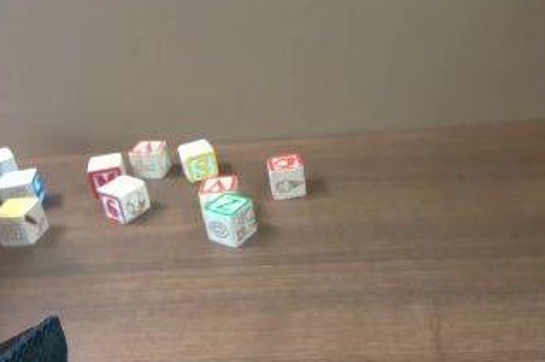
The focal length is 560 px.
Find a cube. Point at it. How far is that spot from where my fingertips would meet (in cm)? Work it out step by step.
Where the fingertips would meet: at (335, 355), depth ≈ 9.5 cm
Cube: at (21, 223), depth ≈ 46.5 cm
Ahead = object depth − fingertip depth = 46.5 − 9.5 = 37.0 cm
Right of the fingertips ≈ -26.3 cm
Down from the fingertips ≈ 2.7 cm
Straight-line distance = √(ahead² + right² + down²) = √(37.0² + (-26.3)² + 2.7²) = 45.5 cm
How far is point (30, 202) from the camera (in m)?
0.477
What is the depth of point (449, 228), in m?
0.448
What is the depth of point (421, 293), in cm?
38.0
